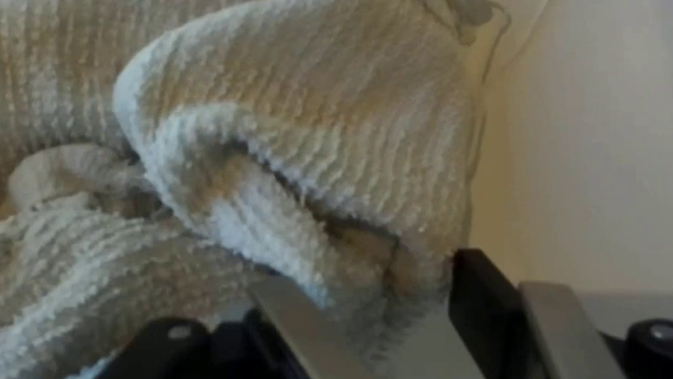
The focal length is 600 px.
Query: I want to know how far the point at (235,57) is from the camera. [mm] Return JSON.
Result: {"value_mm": 137}
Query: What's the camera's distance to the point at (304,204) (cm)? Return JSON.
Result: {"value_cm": 13.7}
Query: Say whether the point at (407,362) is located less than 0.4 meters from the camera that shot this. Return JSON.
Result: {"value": true}
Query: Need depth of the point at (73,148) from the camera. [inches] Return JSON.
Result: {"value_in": 5.9}
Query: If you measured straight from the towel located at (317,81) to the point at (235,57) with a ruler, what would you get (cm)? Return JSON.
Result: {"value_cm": 2.0}
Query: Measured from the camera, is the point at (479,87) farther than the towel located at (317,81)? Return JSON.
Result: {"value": true}
